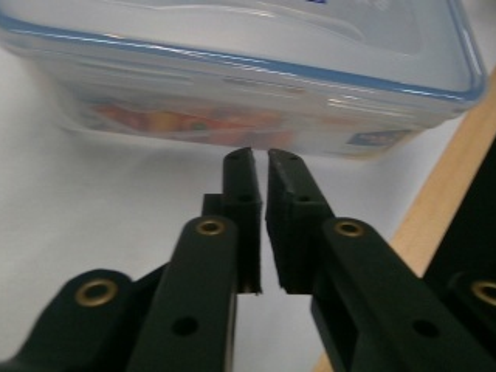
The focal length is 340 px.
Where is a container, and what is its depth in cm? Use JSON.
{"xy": [324, 76], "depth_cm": 12.3}
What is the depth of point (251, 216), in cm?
8.3
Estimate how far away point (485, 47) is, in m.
0.265
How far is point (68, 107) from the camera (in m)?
0.149
